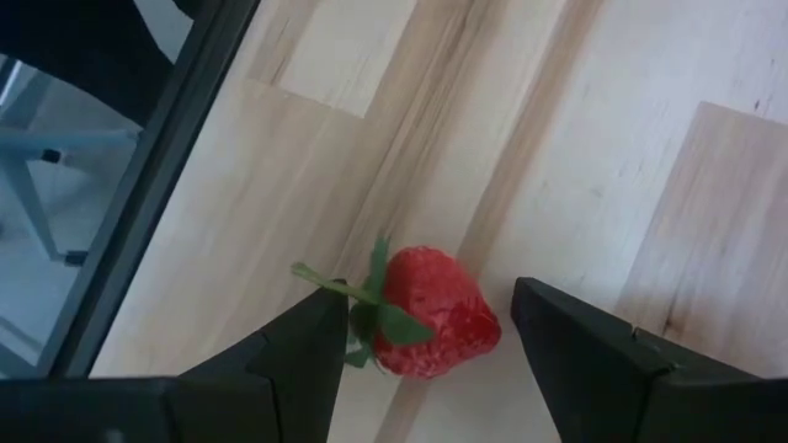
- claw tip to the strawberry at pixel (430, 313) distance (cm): 1.3
